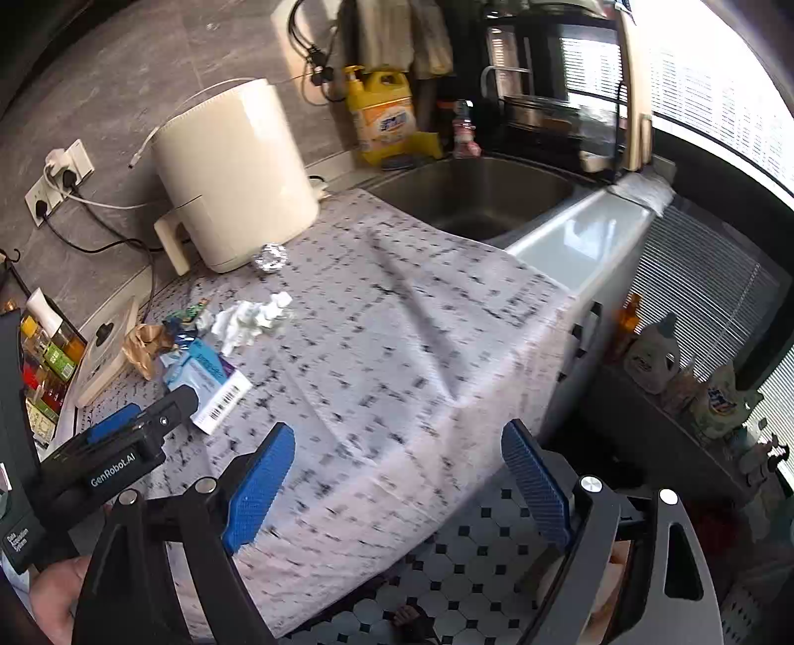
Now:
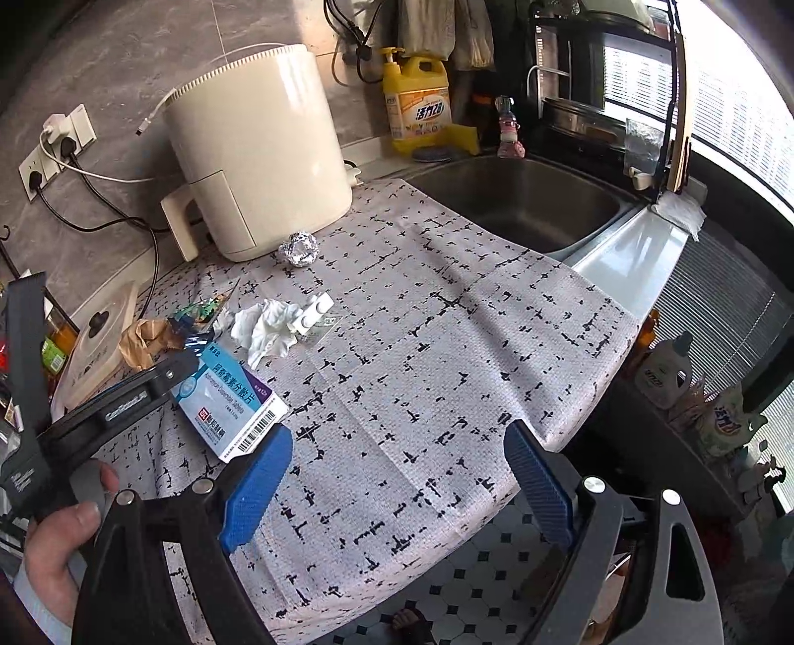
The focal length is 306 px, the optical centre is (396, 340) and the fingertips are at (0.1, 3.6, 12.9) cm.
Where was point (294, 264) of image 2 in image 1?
[265, 271]
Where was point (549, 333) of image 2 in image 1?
[472, 309]
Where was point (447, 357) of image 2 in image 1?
[379, 336]
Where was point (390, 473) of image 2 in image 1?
[321, 430]
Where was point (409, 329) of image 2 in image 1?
[351, 316]
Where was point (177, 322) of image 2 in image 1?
[169, 323]
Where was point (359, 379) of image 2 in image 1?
[306, 358]
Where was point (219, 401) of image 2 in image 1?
[198, 380]
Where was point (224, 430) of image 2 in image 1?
[200, 402]
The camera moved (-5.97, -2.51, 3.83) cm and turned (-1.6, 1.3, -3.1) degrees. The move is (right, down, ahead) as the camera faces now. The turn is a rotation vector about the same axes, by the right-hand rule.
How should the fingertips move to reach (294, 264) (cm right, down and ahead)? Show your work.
In image 1: (265, 271)
Lens distortion: too large to triangulate
Depth by eye ≈ 32.7 cm
Right of the camera ≈ -11.6 cm
Down from the camera ≈ -8.6 cm
From the fingertips = (right, down, depth) − fingertips = (-11.6, -8.6, 32.7) − (0.1, 3.6, 12.9) = (-11.7, -12.2, 19.8) cm
Would closing now pinch that exact spot? no
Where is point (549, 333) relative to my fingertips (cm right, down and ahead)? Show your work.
In image 1: (472, 309)
Lens distortion: too large to triangulate
Depth by eye ≈ 22.1 cm
Right of the camera ≈ 12.2 cm
Down from the camera ≈ -0.6 cm
From the fingertips = (right, down, depth) − fingertips = (12.2, -0.6, 22.1) − (0.1, 3.6, 12.9) = (12.1, -4.2, 9.2) cm
Would closing now pinch that exact spot? no
